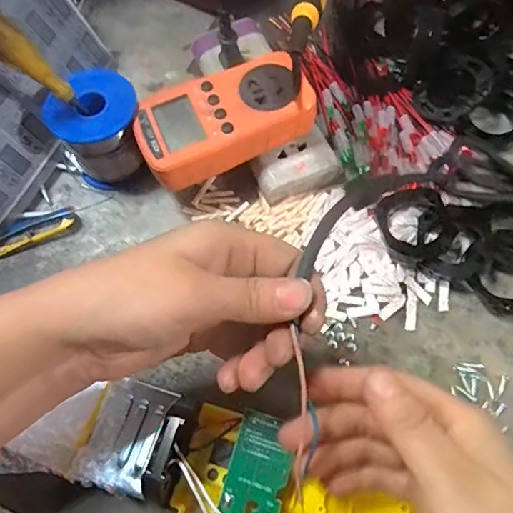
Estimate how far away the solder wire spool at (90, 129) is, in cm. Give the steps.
Edge pixels: (101, 67), (101, 183)
Real size ≈ 9.0 cm
Size in pixels = 183 - 67 = 116 px
Focal length ≈ 460 px
Distance from the camera = focal length × real size / size in pixels = 460 × 9.0 / 116 = 35.7 cm
